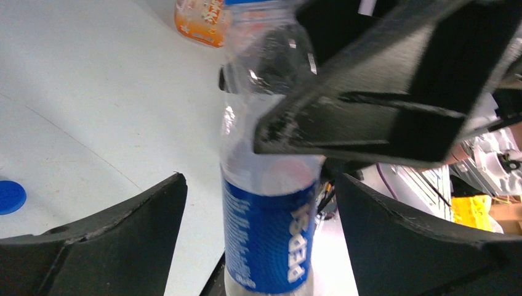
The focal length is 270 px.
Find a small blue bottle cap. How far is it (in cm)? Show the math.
Pixel: (13, 195)
Opposite edges: (13, 182), (13, 211)
Size in pixels = 211 - 182 = 29 px
Physical size ~ 2.8 cm
Distance from the camera = focal length * physical size / size in pixels = 270 * 2.8 / 29 = 26.1 cm
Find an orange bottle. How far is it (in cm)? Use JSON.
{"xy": [202, 20], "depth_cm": 42.5}
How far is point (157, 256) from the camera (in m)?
0.109
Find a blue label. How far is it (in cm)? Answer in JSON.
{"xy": [269, 221], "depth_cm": 11.0}
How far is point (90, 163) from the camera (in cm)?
29.8
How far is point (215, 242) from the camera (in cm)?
34.7
